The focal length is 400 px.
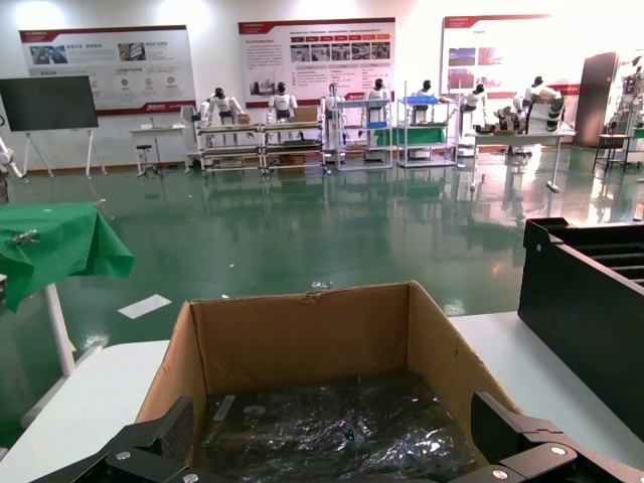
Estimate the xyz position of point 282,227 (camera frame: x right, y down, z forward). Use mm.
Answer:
(-355, -111, 3797)

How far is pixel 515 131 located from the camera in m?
4.54

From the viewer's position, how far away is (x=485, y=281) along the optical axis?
2.52m

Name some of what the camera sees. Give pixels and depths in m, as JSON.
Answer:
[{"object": "brown cardboard box", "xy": [301, 337], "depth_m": 0.426}, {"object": "black container", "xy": [583, 303], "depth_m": 0.468}]

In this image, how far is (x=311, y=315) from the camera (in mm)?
419

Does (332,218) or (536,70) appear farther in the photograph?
(536,70)

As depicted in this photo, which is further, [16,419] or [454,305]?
[454,305]

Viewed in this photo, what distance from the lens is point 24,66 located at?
5.84 metres

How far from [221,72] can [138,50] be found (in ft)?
4.15

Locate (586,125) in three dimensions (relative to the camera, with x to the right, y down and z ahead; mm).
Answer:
(3801, -1628, 5562)

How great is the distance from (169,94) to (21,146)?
90.43 inches

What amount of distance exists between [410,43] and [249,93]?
2.75 meters

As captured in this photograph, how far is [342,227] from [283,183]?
2229 millimetres

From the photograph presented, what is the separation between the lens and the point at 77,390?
0.49 metres

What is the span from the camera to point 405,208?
13.705 ft

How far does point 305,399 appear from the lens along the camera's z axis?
1.390 ft

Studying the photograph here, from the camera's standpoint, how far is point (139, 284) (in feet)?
9.16

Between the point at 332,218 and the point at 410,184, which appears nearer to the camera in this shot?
the point at 332,218
